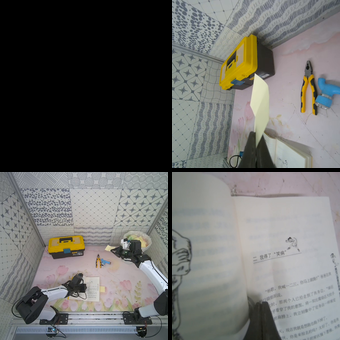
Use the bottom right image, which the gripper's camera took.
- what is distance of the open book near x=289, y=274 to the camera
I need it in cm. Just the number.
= 11.1
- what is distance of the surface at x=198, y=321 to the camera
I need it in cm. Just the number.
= 6.8
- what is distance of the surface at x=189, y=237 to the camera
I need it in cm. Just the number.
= 6.8
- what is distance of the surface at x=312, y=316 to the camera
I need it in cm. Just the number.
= 11.8
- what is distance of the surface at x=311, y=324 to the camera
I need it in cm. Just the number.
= 11.7
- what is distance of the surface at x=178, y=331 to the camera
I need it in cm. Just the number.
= 6.6
